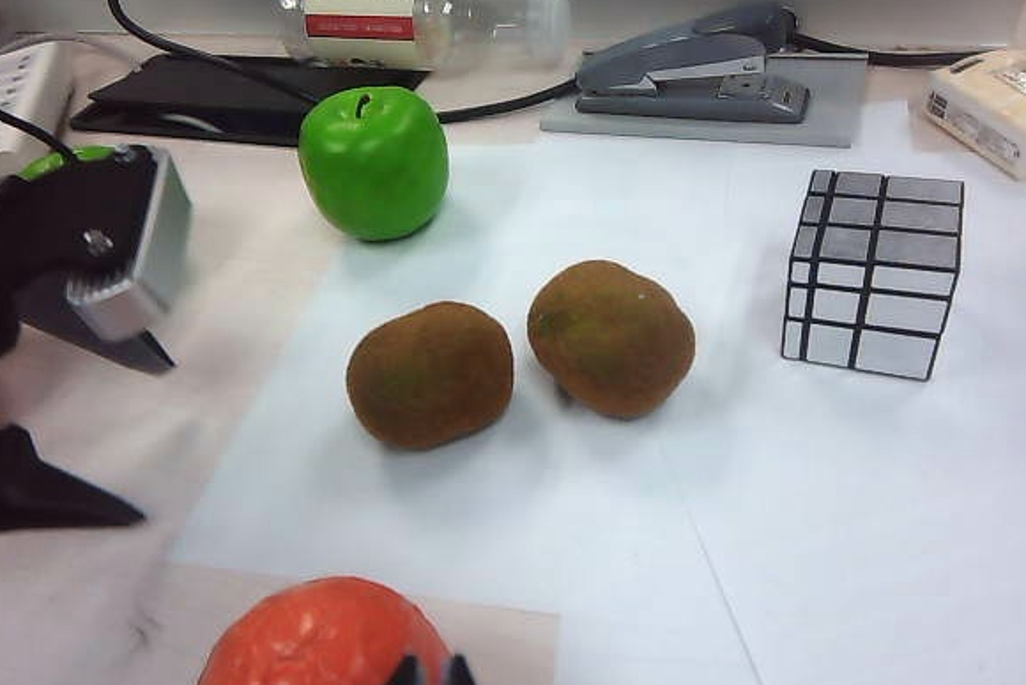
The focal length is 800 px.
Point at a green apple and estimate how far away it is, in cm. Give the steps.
Position in the image: (374, 142)
Endpoints: (374, 87), (374, 239)
Apparent size = 239 - 87 = 152 px
Actual size ≈ 7.9 cm
Depth = focal length · actual size / apparent size = 800 · 7.9 / 152 = 41.6 cm
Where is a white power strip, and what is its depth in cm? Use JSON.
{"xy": [27, 82], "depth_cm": 59.5}
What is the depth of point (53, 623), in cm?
31.9
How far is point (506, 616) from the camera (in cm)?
28.9
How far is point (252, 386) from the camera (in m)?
0.392
